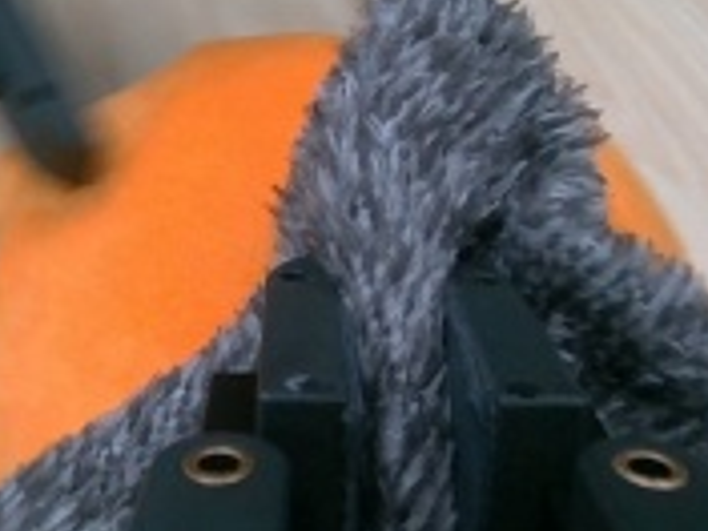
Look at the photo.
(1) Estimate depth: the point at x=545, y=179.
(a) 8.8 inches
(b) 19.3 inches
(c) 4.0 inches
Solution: (c)
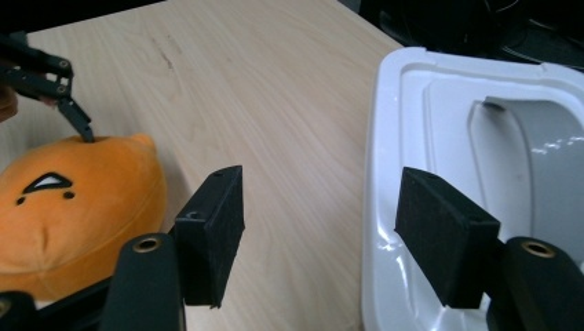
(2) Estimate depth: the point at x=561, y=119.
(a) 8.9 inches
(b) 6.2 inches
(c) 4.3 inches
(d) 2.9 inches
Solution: (b)
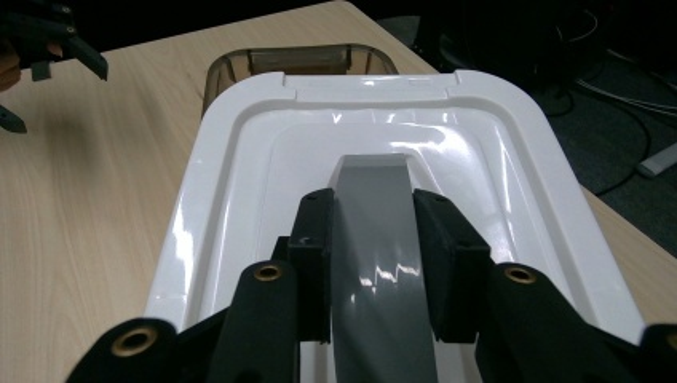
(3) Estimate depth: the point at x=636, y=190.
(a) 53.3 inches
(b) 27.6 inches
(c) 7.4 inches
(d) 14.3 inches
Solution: (a)
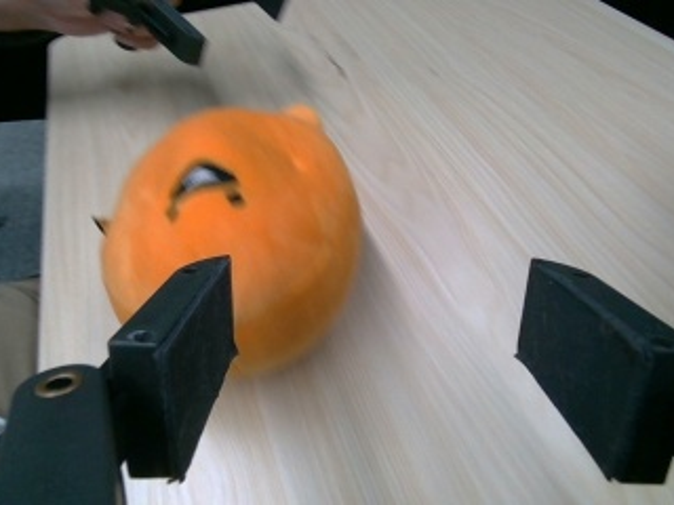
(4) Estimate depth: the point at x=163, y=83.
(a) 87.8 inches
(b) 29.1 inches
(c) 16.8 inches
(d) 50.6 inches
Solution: (c)
